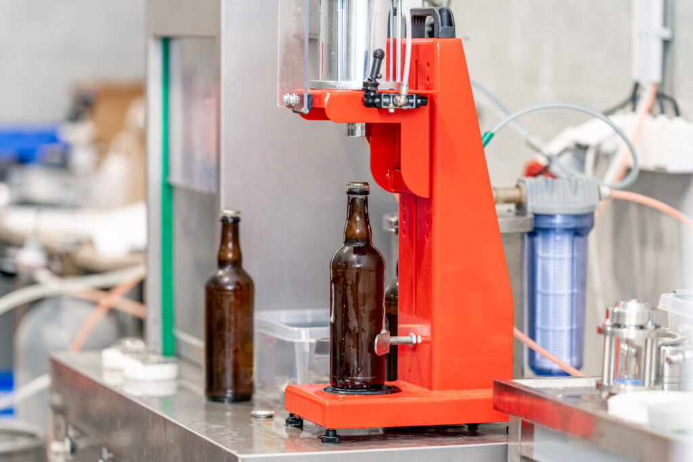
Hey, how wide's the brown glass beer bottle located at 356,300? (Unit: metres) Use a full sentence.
To fit around the brown glass beer bottle located at 356,300, the fingers should spread 0.07 m.

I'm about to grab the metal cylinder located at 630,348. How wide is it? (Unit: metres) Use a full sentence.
The breadth of the metal cylinder located at 630,348 is about 0.06 m.

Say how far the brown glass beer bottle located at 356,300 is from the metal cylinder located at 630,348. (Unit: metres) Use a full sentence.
The distance separating the brown glass beer bottle located at 356,300 and the metal cylinder located at 630,348 is roughly 0.39 m.

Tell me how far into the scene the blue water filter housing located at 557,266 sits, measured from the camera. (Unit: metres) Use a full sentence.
The blue water filter housing located at 557,266 appears at a camera distance of 2.41 m.

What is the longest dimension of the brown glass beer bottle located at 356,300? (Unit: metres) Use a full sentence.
The longest visible dimension of the brown glass beer bottle located at 356,300 is 0.28 m.

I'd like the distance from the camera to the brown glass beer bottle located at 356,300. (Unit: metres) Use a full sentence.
The brown glass beer bottle located at 356,300 sits 2.14 m from the camera.

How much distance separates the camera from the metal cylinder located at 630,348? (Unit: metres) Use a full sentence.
The photo places the metal cylinder located at 630,348 at a depth of 1.95 m.

